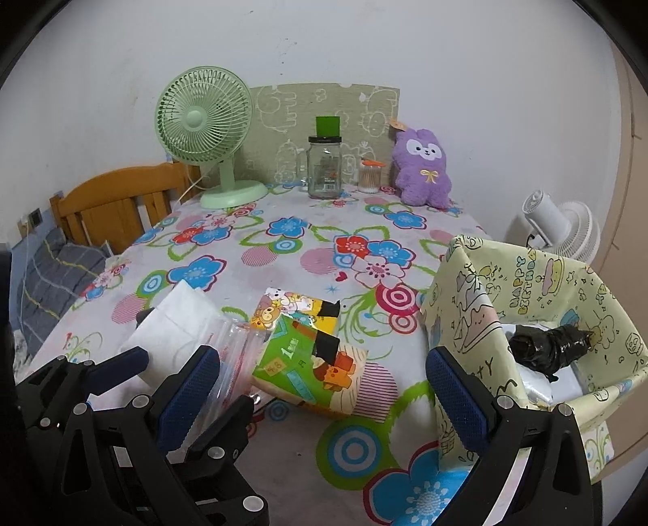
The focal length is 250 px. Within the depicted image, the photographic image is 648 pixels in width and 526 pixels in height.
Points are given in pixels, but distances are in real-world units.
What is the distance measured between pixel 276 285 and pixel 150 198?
26.99 inches

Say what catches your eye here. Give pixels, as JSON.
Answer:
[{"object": "paper box", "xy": [539, 324]}]

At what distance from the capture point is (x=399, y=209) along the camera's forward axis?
1.615ft

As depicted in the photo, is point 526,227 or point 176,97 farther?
point 526,227

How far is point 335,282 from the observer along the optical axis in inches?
11.53

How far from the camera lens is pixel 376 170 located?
21.40 inches

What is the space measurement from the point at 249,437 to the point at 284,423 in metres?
0.028

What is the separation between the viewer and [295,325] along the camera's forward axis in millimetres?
178

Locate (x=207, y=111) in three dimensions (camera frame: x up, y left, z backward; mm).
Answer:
(307, 212, -352)

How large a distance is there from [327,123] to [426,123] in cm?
29.3

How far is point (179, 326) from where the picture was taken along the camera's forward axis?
16.5 cm

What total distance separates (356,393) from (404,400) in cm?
4.7

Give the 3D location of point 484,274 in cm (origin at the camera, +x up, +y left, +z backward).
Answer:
(0.2, -14.1, -18.4)

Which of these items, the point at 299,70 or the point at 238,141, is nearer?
the point at 238,141

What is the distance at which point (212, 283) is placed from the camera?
0.290 meters

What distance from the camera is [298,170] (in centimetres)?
63.6

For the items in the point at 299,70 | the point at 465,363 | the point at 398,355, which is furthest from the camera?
the point at 299,70

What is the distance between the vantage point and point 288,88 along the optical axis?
1.642 feet
